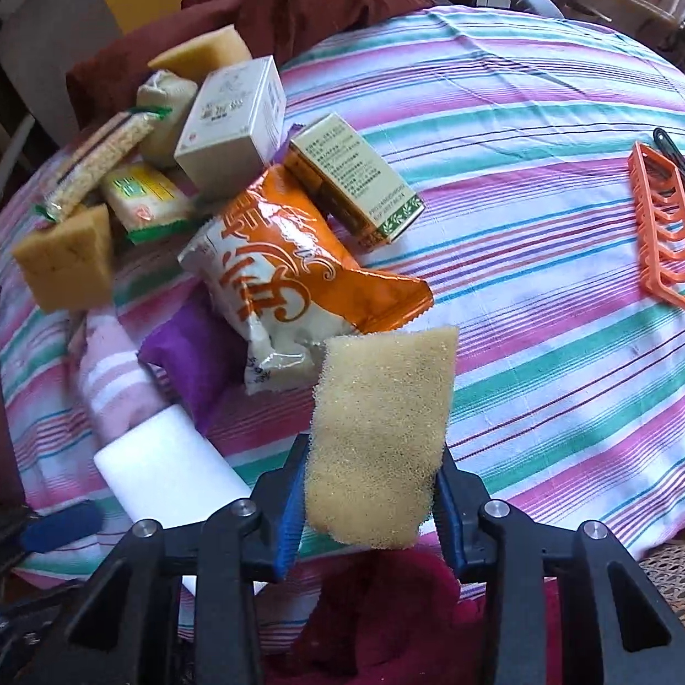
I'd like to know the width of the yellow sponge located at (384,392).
Roughly 41 millimeters.
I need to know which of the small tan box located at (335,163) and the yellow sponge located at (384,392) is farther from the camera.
Probably the small tan box.
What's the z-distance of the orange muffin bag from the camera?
The camera is 128 millimeters from the orange muffin bag.
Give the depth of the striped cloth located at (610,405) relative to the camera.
Its depth is about 155 millimeters.
